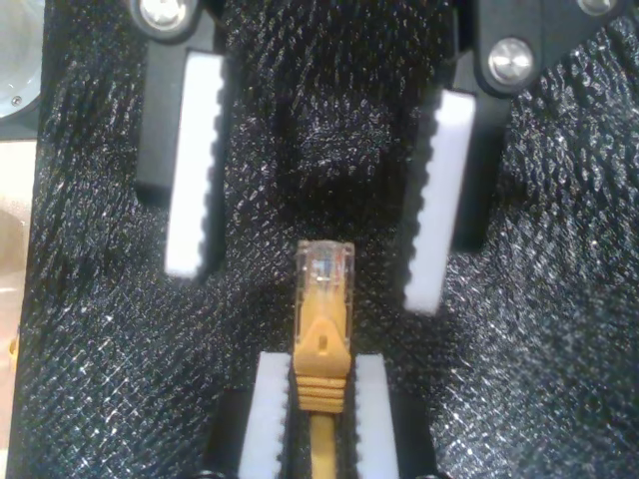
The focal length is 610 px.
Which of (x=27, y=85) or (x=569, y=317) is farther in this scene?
(x=27, y=85)

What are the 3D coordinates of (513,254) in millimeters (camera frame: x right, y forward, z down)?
(111, 363, 11)

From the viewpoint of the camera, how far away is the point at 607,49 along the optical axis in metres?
0.369

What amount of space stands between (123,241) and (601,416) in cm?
30.9

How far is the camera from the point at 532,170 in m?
0.366

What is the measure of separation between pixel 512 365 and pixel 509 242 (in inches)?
2.83

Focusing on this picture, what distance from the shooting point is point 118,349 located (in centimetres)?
39.3

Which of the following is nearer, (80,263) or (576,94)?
(576,94)

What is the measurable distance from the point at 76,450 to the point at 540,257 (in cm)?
31.2

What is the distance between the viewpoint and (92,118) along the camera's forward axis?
0.407 metres

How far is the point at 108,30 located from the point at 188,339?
0.700ft

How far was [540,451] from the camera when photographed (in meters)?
0.349

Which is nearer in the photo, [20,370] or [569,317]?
[569,317]

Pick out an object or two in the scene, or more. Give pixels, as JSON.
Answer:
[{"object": "cable", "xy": [321, 334]}]

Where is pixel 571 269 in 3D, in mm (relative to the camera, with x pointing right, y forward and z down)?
(143, 357, 19)

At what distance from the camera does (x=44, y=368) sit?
1.312ft

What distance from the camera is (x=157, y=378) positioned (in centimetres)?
38.5

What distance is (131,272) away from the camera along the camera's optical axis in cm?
39.6
